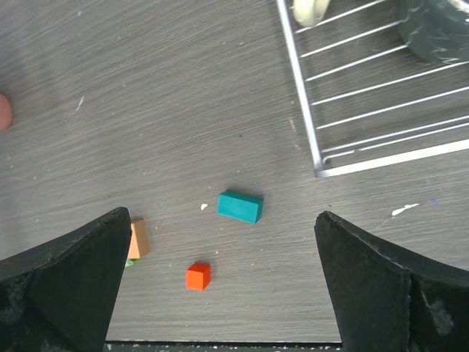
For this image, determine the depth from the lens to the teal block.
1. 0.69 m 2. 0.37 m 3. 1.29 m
2.
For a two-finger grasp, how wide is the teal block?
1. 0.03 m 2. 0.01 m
1.
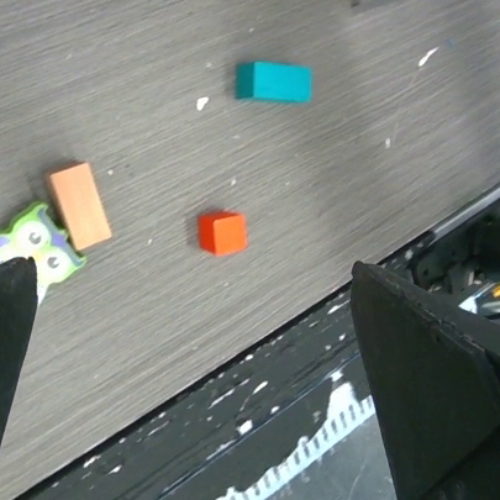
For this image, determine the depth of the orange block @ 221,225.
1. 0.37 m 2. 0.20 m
1.
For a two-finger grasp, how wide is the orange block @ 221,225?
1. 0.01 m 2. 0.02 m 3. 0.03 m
3.
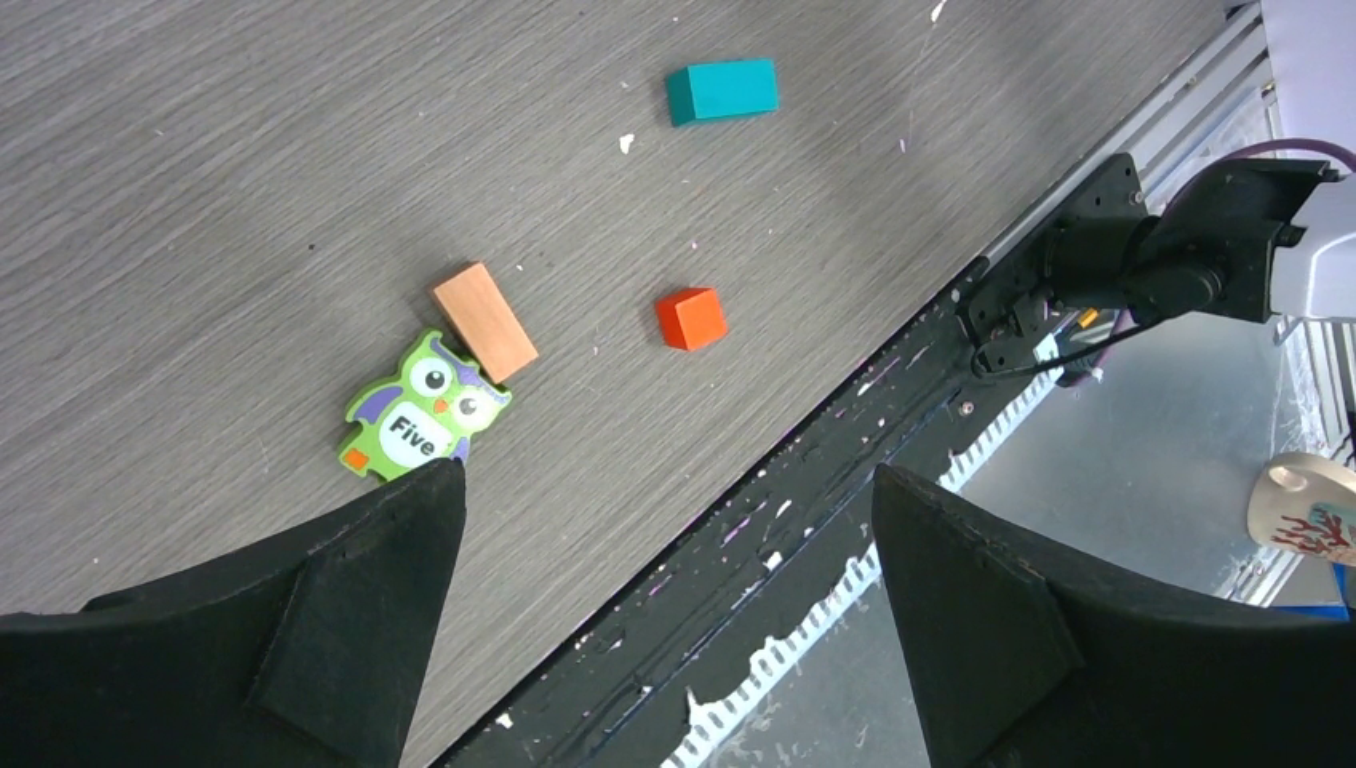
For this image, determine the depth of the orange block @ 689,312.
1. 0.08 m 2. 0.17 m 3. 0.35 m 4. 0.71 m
3.
